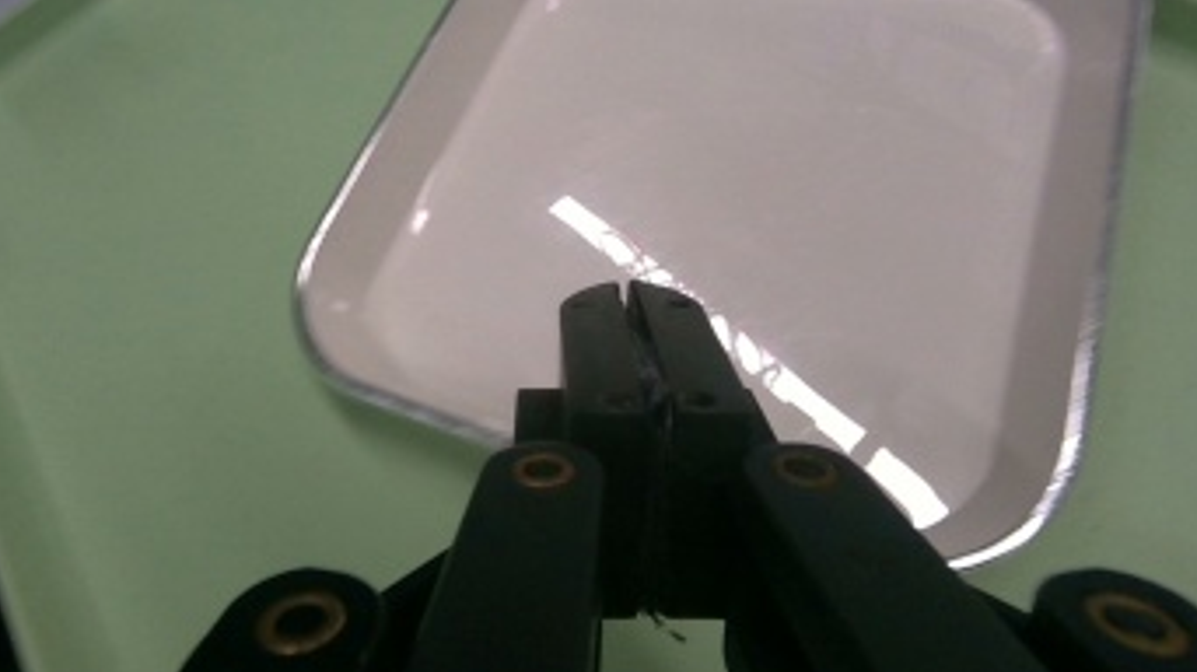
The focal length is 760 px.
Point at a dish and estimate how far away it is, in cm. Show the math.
Location: (799, 113)
Endpoints: (405, 83), (1102, 265)
Apparent size = √((1102 - 405)² + (265 - 83)²) = 720 px
Physical size ≈ 16.2 cm
Depth = focal length · physical size / apparent size = 760 · 16.2 / 720 = 17.1 cm
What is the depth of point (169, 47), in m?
0.250
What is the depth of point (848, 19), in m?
0.189
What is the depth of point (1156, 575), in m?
0.124
